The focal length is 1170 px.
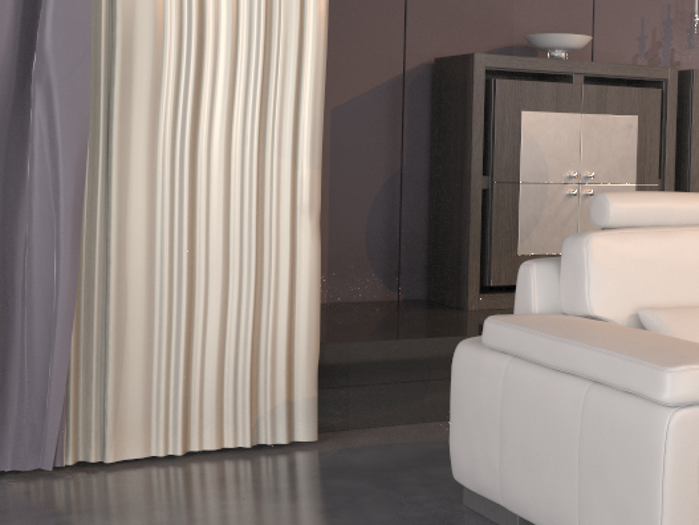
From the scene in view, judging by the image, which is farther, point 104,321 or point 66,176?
point 104,321

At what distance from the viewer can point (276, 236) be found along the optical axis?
373 centimetres

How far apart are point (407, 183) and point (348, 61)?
60 centimetres

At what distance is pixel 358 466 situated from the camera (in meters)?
3.60

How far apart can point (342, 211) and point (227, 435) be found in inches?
61.9

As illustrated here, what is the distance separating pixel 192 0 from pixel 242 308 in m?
0.95

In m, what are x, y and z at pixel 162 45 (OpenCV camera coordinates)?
(-0.56, -0.65, 3.54)

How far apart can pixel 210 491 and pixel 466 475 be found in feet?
2.38

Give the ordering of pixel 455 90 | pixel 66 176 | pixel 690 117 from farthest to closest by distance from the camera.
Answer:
pixel 690 117, pixel 455 90, pixel 66 176

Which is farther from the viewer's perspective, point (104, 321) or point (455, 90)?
point (455, 90)

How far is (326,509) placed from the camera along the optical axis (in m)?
3.17

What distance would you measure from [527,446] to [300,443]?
1.21m

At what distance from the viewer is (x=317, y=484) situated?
3404mm

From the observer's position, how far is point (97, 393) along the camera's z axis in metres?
3.56

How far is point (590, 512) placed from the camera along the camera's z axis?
259 centimetres

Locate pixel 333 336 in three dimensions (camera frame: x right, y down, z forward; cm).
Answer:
(-5, 26, 418)

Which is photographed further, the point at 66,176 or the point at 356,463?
the point at 356,463

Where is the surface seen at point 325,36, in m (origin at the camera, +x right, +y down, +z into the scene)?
(-0.08, -0.72, 3.75)

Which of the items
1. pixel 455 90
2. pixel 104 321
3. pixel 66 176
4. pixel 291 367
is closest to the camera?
pixel 66 176

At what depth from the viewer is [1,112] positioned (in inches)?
130

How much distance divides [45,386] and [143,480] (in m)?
0.38

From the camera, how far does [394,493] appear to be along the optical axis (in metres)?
3.31

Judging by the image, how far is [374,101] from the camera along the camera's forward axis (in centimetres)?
508
